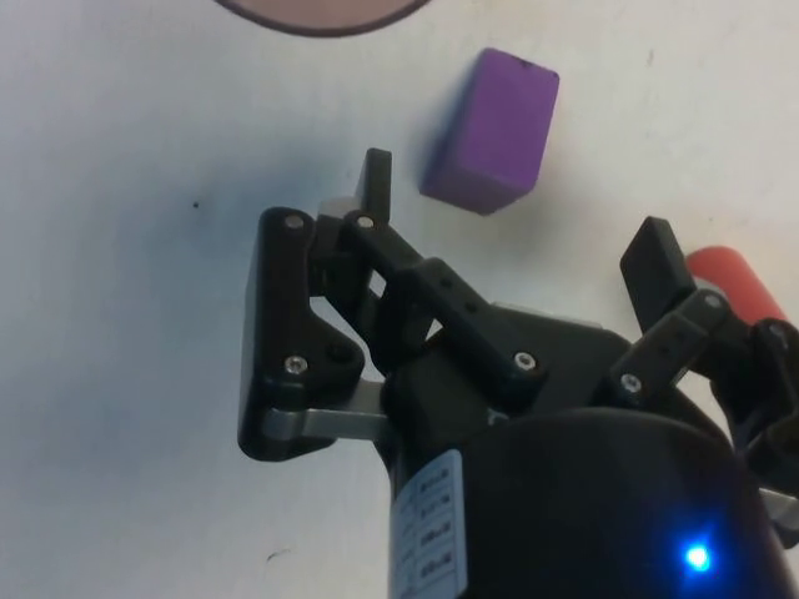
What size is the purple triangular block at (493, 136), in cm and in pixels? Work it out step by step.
Actual span: about 5.7 cm
Edges: (468, 210), (520, 59)
Span in pixels = sqrt((520 - 468)^2 + (210 - 59)^2) = 160 px
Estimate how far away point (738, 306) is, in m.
0.281
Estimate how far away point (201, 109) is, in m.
0.262
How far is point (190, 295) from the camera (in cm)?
31.0
